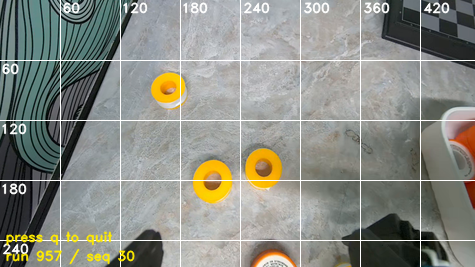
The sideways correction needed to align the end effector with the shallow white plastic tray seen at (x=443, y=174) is 304 mm to the right.
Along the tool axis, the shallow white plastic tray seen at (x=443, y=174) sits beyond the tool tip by 200 mm.
